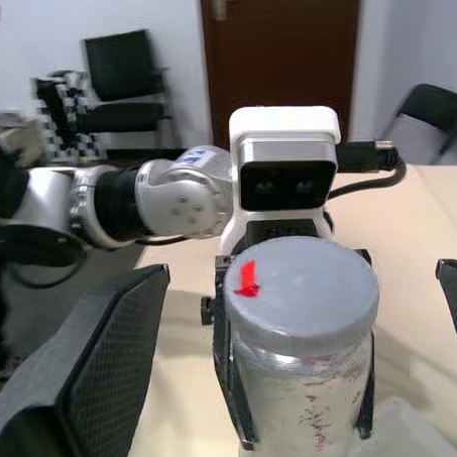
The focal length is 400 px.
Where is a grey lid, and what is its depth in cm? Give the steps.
Position in the image: (315, 305)
Edges: (225, 297), (378, 297)
Span in the image = 378 − 225 = 153 px
Real span ≈ 3.9 cm
Distance from the camera = focal length × real span ÷ span in the image = 400 × 3.9 ÷ 153 = 10.2 cm
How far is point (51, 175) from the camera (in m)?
0.291
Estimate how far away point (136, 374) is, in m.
0.079
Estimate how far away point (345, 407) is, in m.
0.114
